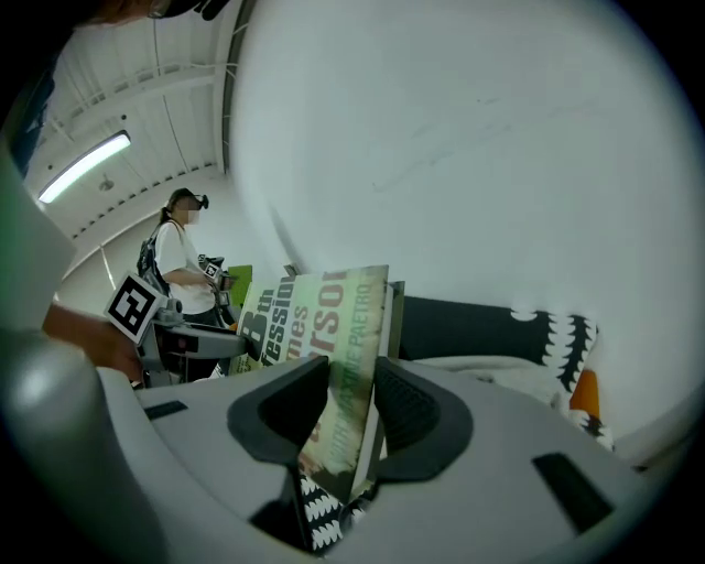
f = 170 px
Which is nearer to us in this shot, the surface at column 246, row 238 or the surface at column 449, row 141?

The surface at column 449, row 141.

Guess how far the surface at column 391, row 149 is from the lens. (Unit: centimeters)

About 31 cm.

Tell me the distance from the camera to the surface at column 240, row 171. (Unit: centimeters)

About 154 cm.

